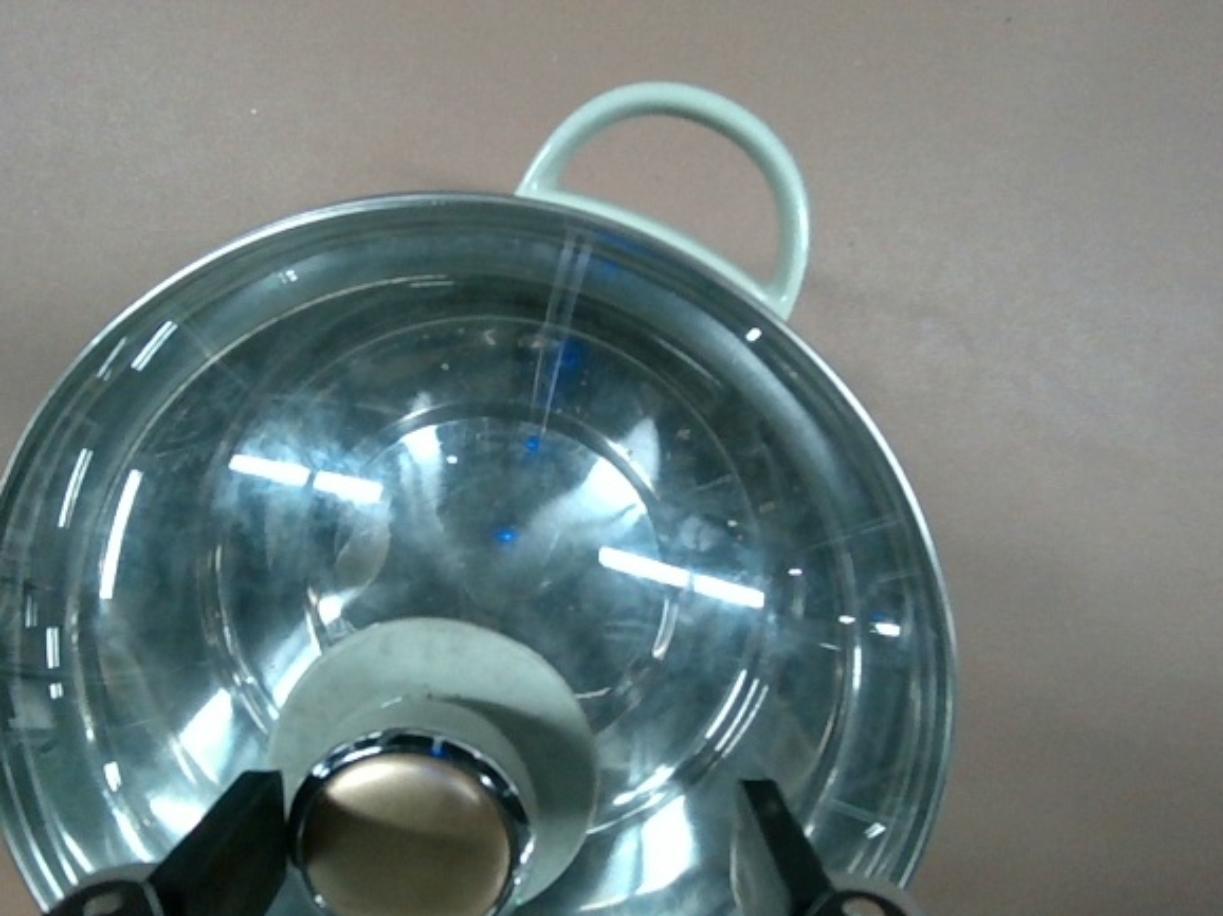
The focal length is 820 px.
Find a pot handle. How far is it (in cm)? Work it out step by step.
Location: (705, 106)
Endpoints: (565, 120), (807, 232)
Span in pixels = sqrt((807 - 565)**2 + (232 - 120)**2) = 267 px
True span ~ 6.1 cm
Distance = focal length * true span / span in pixels = 820 * 6.1 / 267 = 18.7 cm
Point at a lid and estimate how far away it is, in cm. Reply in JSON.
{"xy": [494, 417], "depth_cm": 26.2}
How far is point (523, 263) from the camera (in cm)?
18.9
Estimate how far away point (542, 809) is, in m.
0.163
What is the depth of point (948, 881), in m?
0.354
